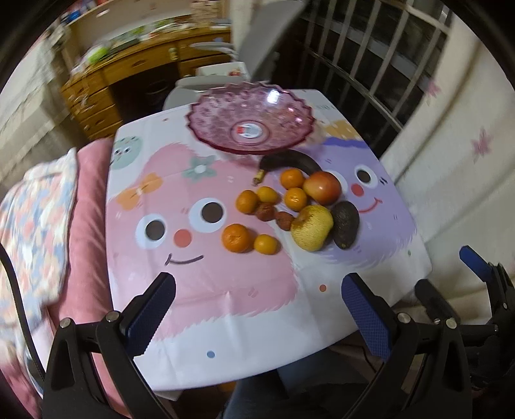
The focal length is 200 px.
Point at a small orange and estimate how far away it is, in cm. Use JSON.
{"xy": [237, 239], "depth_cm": 29.9}
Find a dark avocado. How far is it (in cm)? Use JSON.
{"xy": [346, 216], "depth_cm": 31.1}
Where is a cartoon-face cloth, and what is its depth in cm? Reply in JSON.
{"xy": [127, 198], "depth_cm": 35.4}
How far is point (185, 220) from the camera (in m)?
0.343
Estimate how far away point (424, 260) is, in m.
0.338
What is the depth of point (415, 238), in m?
0.359
